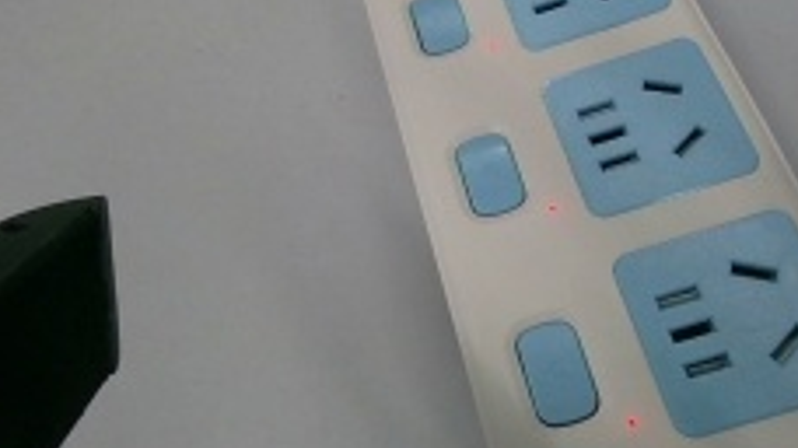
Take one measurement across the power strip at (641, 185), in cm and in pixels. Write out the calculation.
Actual size: about 6.8 cm
Edges: (436, 254), (775, 141)
Apparent size = sqrt((775 - 436)^2 + (254 - 141)^2) = 357 px
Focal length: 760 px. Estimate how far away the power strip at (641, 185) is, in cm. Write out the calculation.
Depth = focal length * actual size / apparent size = 760 * 6.8 / 357 = 14.5 cm
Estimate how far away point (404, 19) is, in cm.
17.7
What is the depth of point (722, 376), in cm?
12.7
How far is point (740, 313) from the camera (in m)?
0.131
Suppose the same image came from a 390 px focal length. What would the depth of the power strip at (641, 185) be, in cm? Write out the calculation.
Depth = focal length * actual size / apparent size = 390 * 6.8 / 357 = 7.4 cm
